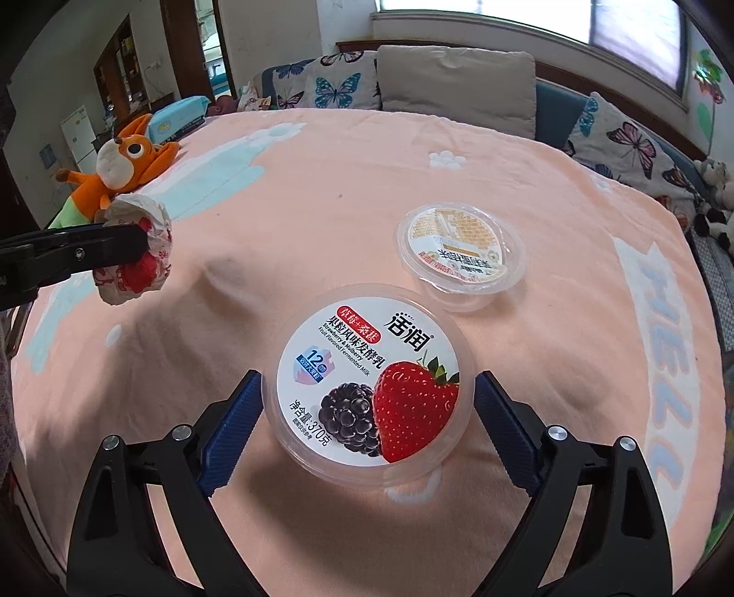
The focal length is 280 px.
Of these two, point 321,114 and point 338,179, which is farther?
point 321,114

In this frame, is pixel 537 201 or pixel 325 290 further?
pixel 537 201

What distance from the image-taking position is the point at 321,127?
342 mm

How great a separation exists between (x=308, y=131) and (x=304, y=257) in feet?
0.856

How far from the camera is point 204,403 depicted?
12.3cm

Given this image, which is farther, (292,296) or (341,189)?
(341,189)

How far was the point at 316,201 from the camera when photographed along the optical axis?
22.3 centimetres

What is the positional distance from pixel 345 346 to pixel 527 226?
0.170 metres

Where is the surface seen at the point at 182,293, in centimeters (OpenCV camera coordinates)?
(-13.5, -0.2, 17.2)

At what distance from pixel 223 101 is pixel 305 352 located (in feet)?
5.025

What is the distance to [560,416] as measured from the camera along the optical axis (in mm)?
107

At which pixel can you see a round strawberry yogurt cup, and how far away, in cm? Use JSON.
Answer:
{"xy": [371, 381], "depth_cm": 10.7}

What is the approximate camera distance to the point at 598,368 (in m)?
0.118

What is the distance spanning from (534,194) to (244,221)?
0.261m

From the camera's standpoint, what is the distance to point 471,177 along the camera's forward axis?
237 millimetres

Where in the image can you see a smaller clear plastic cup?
[461, 250]

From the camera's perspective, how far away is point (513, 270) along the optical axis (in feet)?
0.416

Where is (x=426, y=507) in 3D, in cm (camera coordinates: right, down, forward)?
(2.4, 8.7, 9.1)

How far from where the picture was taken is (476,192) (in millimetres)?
221
